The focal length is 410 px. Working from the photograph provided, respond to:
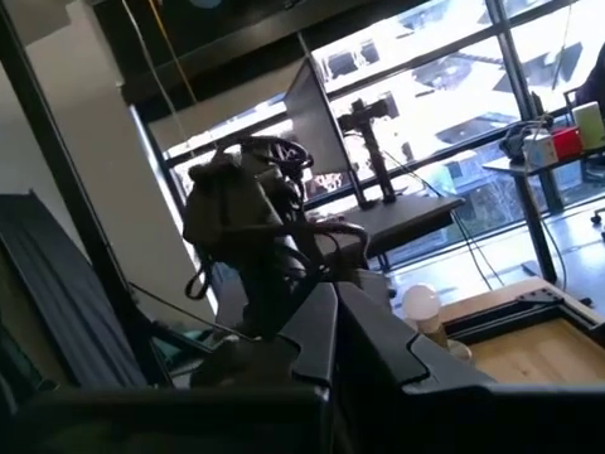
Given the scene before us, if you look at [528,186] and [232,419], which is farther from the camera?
[528,186]

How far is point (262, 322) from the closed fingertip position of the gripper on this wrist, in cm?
21.4

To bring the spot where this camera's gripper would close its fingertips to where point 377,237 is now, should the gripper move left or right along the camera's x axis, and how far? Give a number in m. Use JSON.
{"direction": "right", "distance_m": 0.195}

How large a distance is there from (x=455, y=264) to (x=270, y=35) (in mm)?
2423

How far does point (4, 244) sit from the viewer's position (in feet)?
8.061

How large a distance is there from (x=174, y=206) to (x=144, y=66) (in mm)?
1254

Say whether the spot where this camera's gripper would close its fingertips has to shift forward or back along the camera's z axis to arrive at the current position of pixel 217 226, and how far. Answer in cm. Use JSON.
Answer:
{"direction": "forward", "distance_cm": 17.1}

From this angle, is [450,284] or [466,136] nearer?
[450,284]

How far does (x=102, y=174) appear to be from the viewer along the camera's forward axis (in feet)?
11.761

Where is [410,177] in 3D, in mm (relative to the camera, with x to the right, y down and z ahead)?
(944, -435, 3579)

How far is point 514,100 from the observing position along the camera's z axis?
3419mm

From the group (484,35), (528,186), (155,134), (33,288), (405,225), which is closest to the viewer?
(405,225)

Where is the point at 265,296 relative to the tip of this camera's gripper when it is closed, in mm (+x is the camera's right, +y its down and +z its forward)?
(-39, 36, 209)

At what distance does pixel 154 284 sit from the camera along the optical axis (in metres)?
3.759

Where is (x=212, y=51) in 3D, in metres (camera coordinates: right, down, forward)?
(-0.763, -1.491, 3.451)

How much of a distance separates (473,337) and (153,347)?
22.78 inches

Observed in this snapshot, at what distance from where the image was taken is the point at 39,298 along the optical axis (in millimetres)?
2565

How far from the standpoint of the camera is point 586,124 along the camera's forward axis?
201.1cm

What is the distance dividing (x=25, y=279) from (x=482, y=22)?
3.867m

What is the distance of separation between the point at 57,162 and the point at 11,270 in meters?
2.265

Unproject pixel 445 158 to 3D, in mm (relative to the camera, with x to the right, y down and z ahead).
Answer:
(1240, -594, 3534)

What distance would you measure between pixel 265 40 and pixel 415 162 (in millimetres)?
1639

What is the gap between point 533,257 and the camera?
287.3 centimetres

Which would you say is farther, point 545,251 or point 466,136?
point 466,136

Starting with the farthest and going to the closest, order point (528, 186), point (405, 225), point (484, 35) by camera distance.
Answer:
point (484, 35), point (528, 186), point (405, 225)

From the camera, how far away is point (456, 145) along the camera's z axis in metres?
3.522

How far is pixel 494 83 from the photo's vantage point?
3.412 meters
